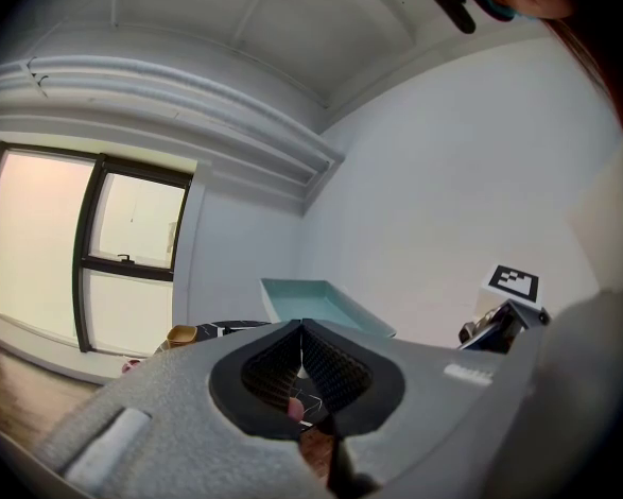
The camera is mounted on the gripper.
> what's the gap in depth from the pan at pixel (319, 303) to the spot at pixel (269, 255)
Roughly is fine. Don't use digits.
one hundred six centimetres
> what's the gap in depth from the spot at pixel (190, 287) to the spot at pixel (308, 206)
Roughly is fine. Don't use digits.
fifty-six centimetres
> what's the gap in depth from the spot at pixel (416, 310) to the spot at pixel (234, 275)
Roughly is fine. Don't use digits.
forty-eight centimetres
> Give me the depth of the spot at pixel (329, 259). Roughly is fine. Don't use digits.
one hundred twenty-four centimetres
